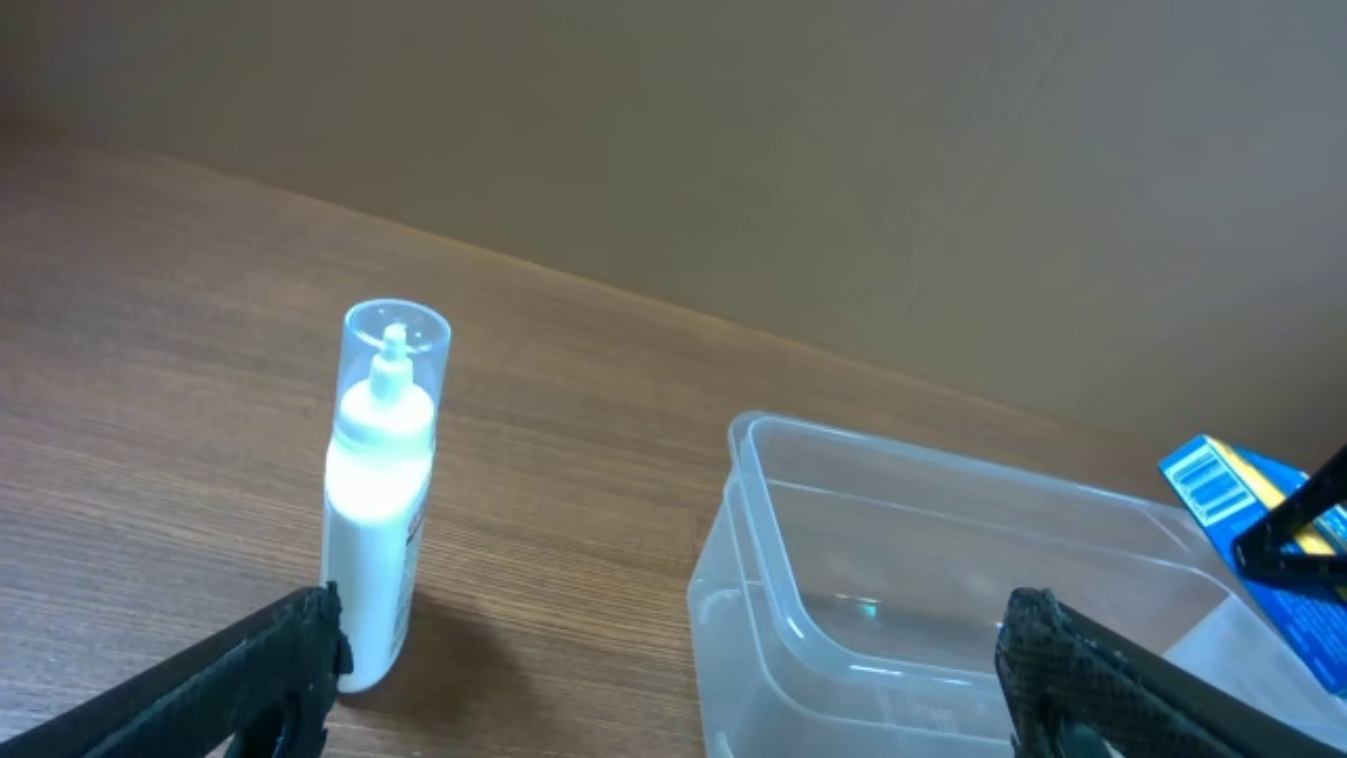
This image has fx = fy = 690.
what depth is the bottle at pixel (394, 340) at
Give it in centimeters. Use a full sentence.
The z-distance from the camera to the bottle at pixel (394, 340) is 19.8 centimeters.
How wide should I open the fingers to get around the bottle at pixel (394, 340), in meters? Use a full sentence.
Edge to edge, the bottle at pixel (394, 340) spans 0.028 meters.
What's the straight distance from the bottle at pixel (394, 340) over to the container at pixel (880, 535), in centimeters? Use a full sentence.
The distance from the bottle at pixel (394, 340) to the container at pixel (880, 535) is 25.3 centimeters.
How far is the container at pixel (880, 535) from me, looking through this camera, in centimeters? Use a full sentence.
Relative to the camera, the container at pixel (880, 535) sits at a depth of 34.5 centimeters.
